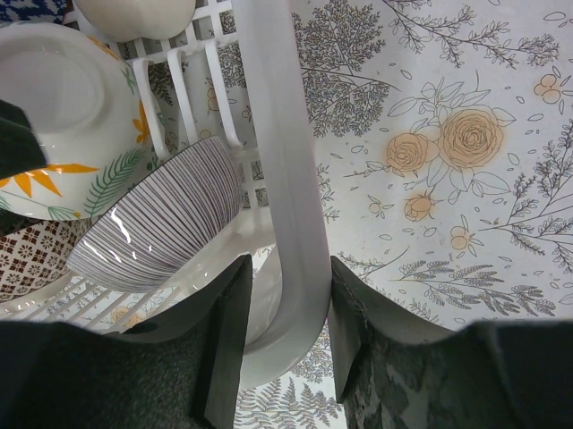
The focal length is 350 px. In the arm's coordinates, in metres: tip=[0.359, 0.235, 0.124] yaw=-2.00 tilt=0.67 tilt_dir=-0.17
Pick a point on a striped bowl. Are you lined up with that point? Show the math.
Striped bowl: at (164, 221)
Going straight down, the gripper lands at: (287, 262)
Offset right in the image: about -0.062 m
Offset up in the image: about 0.013 m
Image right, in the arm's axes = (cos(yaw), sin(yaw)) = (cos(-2.00), sin(-2.00)) = (-0.416, -0.909)
Image up, in the arm's axes = (-sin(yaw), cos(yaw)) = (0.909, -0.416)
Move = offset right * image right + offset up * image up = -0.062 * (-0.416, -0.909) + 0.013 * (0.909, -0.416) = (0.038, 0.051) m
New position = tip + move = (0.359, 0.235) + (0.038, 0.051) = (0.397, 0.286) m
Distance to move = sqrt(0.038^2 + 0.051^2) = 0.064 m
Lined up (within 0.02 m)? 0.064 >= 0.02, so no
